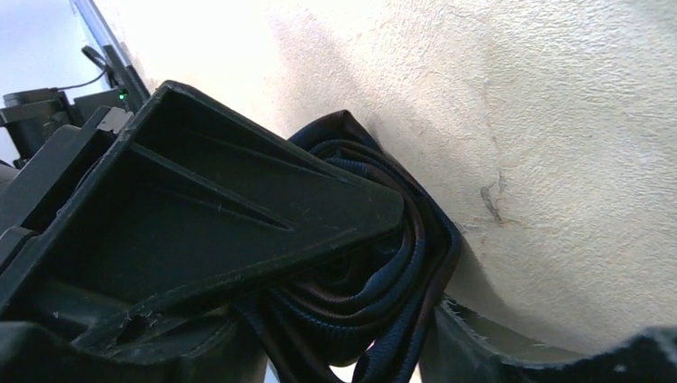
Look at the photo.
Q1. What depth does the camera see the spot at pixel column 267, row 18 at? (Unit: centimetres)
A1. about 18.1 cm

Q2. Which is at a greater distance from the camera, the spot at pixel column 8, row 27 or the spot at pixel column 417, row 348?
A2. the spot at pixel column 8, row 27

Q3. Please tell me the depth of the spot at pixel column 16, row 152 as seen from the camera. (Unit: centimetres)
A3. about 41.1 cm

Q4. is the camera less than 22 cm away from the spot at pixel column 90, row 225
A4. yep

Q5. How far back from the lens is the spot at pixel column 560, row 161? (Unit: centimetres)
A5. about 9.4 cm

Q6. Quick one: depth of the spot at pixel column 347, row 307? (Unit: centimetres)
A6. about 11.6 cm

